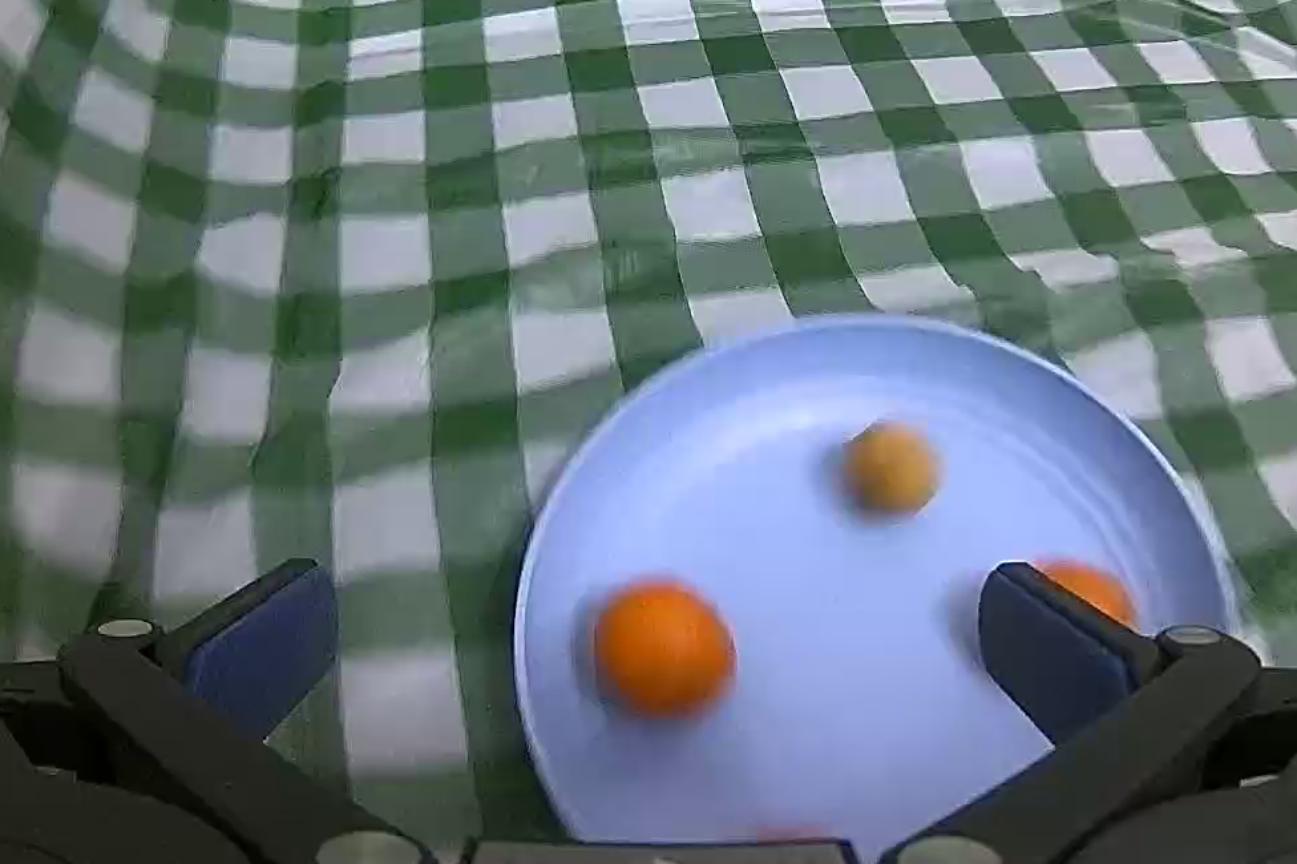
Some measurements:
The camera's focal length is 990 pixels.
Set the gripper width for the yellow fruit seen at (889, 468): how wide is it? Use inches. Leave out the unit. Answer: 1.2
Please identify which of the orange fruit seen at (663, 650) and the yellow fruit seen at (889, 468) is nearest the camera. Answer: orange fruit
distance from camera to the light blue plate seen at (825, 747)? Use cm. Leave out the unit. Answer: 24.6
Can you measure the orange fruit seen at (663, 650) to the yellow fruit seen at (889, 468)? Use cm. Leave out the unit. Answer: 9.0
